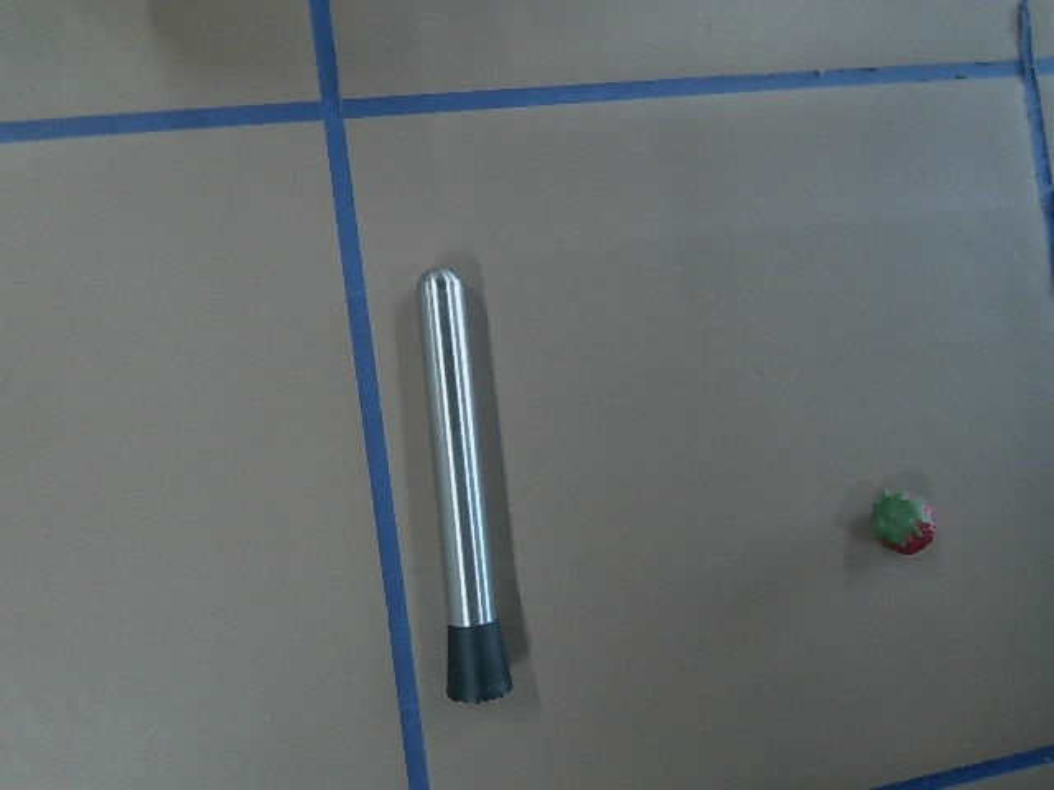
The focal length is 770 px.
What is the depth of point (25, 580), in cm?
35.5
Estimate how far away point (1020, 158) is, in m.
0.445
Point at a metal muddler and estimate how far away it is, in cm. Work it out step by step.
Location: (478, 665)
Edges: (449, 270), (480, 700)
Span in the image = sqrt((480 - 449)^2 + (700 - 270)^2) = 431 px
True span ≈ 20.8 cm
Depth = focal length * true span / span in the image = 770 * 20.8 / 431 = 37.2 cm
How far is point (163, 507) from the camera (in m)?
0.366
